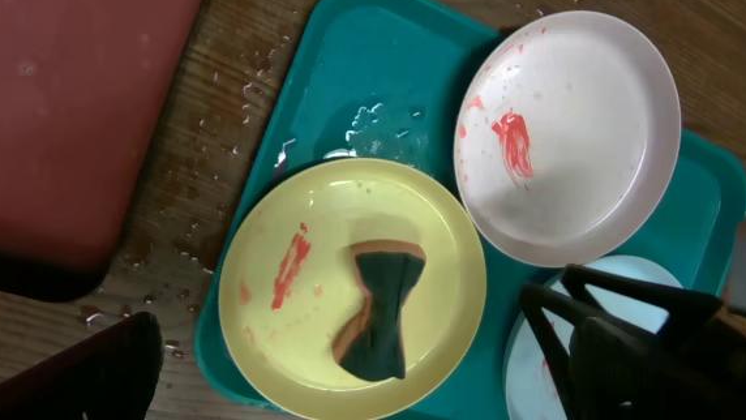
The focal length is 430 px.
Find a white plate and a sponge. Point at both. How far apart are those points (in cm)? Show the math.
White plate: at (570, 125), depth ≈ 32.8 cm
Sponge: at (368, 348), depth ≈ 28.6 cm
Difference in the image plane ≈ 22.2 cm
Depth difference = 32.8 − 28.6 = 4.2 cm
Straight-line distance = √(difference in the image plane² + depth difference²) = √(22.2² + 4.2²) = 22.6 cm
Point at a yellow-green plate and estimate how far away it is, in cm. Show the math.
Pixel: (356, 200)
Opposite edges: (221, 289), (485, 289)
Apparent size = 485 − 221 = 264 px
Physical size ≈ 18.8 cm
Distance = focal length × physical size / apparent size = 430 × 18.8 / 264 = 30.6 cm
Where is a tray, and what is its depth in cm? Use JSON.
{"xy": [390, 52], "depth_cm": 29.9}
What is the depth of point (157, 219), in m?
0.28
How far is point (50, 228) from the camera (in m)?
0.26
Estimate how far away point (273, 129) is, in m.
0.28
